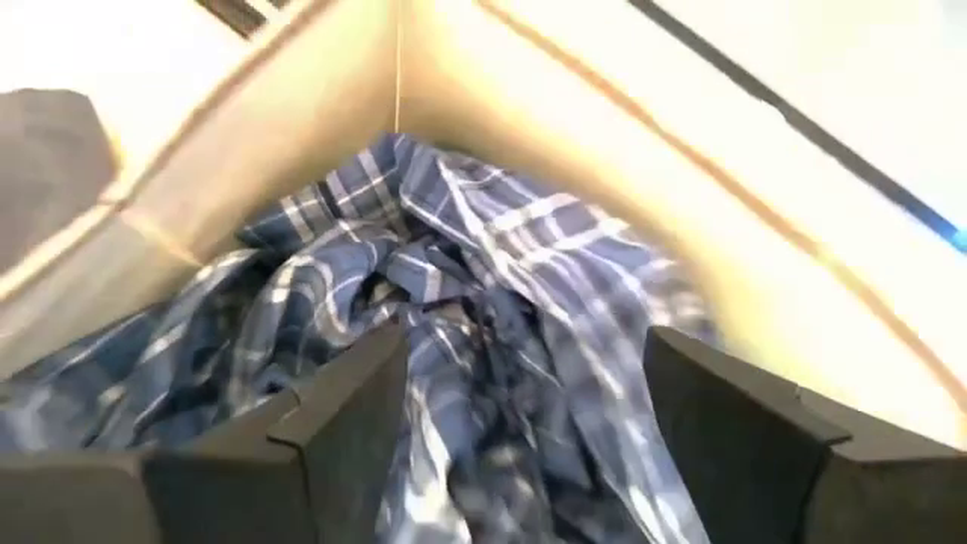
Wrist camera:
(1) which way to nudge the arm for the grey garment @ (55, 145), left or right
Solution: left
(2) In the eye-in-hand camera, how far vertically is the grey garment @ (55, 145) from the gripper's approach line? In cm, please.
Solution: 2.3 centimetres up
(3) Along the tool's pointing axis, how far past the tip is the grey garment @ (55, 145)? In cm, please.
Solution: 20.9 centimetres
